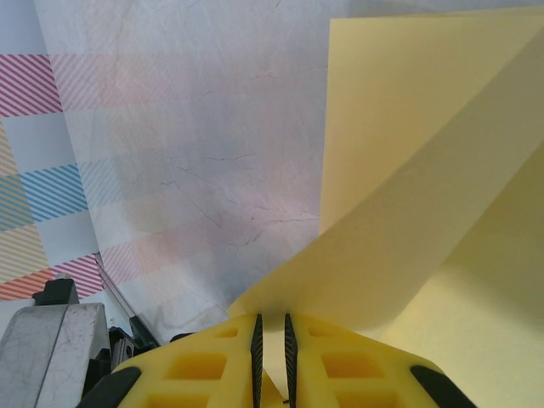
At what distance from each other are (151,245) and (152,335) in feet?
0.57

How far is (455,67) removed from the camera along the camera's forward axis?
0.262ft

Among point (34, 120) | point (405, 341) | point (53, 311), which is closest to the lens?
point (53, 311)

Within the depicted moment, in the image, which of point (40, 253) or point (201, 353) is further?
point (40, 253)

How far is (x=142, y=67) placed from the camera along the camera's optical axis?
0.748 feet

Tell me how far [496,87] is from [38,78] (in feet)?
2.04

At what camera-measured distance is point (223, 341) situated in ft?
0.24

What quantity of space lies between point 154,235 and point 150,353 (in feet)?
0.83

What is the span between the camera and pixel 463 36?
7.8 centimetres

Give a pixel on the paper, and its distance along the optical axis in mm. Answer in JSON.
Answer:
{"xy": [425, 195], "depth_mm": 93}

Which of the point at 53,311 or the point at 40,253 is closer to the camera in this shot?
the point at 53,311

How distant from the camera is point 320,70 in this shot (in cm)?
11.4

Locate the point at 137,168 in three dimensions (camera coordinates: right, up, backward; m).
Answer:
(-0.115, 0.032, -0.294)

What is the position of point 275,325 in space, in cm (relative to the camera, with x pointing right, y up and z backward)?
(0.2, -3.4, -9.5)

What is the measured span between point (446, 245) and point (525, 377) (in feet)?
0.13

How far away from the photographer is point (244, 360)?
65mm

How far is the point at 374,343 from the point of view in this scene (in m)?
0.07

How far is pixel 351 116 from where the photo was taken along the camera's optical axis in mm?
106
